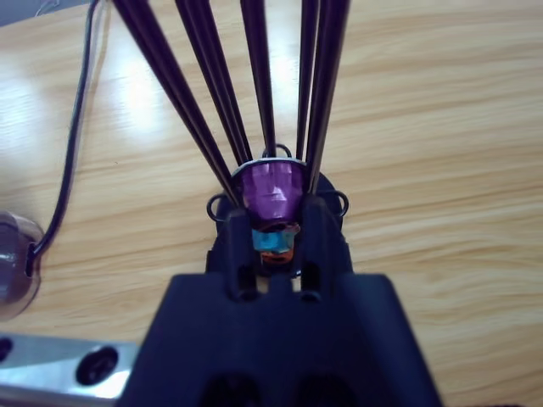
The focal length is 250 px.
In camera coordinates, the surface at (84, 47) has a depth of 299mm.
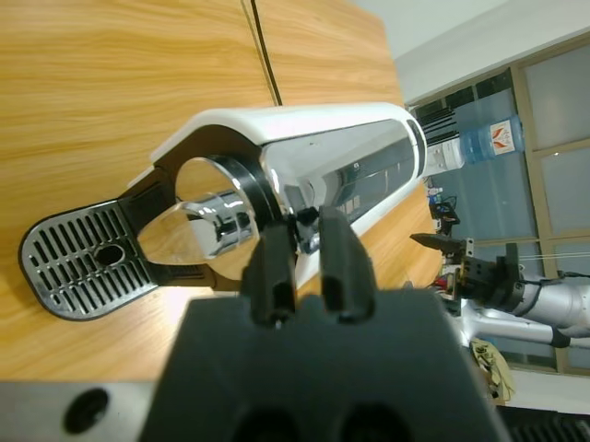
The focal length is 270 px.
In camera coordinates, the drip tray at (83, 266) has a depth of 211mm.
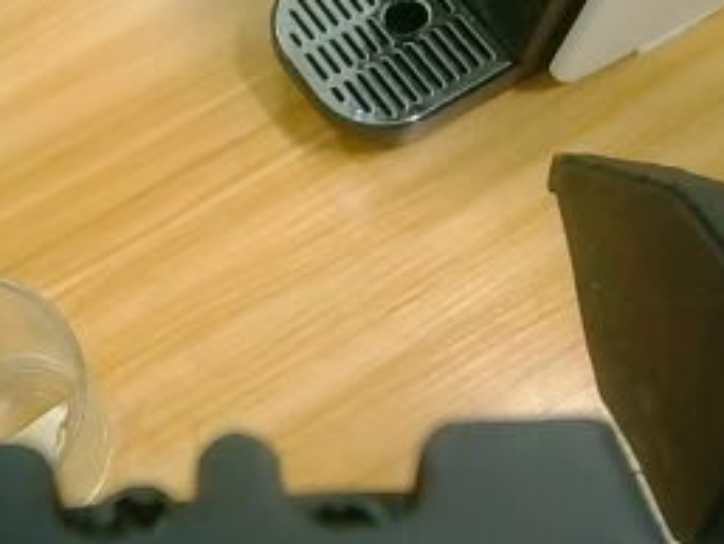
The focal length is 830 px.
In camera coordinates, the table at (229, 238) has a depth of 332mm.
